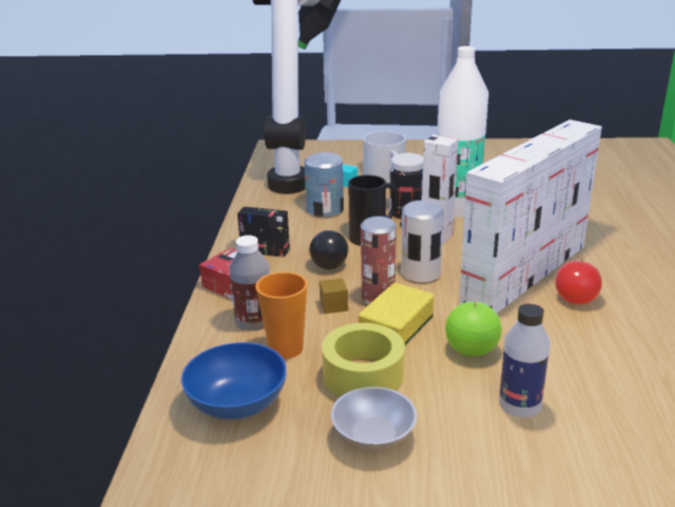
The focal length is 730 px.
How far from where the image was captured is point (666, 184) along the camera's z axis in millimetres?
1533

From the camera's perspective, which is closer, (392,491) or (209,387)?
(392,491)

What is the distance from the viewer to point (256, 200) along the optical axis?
1512 mm

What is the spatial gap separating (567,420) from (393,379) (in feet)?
0.72

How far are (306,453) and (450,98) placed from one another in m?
0.73

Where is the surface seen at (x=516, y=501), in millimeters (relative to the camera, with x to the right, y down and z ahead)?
(193, 266, 791)

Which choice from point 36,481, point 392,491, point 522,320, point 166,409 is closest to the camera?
point 392,491

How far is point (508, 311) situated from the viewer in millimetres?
1121

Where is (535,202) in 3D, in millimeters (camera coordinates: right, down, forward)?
(295, -76, 1095)

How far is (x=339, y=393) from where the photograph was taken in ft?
3.12

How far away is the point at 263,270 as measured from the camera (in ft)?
3.46

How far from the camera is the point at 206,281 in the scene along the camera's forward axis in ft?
3.91

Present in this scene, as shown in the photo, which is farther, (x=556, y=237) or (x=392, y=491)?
(x=556, y=237)

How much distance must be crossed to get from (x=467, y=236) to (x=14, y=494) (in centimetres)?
126.6

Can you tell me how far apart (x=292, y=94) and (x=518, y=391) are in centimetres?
82.0

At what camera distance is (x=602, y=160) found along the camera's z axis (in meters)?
1.66

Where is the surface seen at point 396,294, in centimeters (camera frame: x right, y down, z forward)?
(8.7, 6.1, 109.6)

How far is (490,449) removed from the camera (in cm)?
86.1

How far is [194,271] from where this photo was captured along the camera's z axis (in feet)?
8.54

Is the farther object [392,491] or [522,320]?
[522,320]

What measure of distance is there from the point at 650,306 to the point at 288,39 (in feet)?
2.71

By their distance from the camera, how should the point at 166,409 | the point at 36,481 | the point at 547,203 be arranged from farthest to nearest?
the point at 36,481
the point at 547,203
the point at 166,409

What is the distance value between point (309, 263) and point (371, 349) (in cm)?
29.6
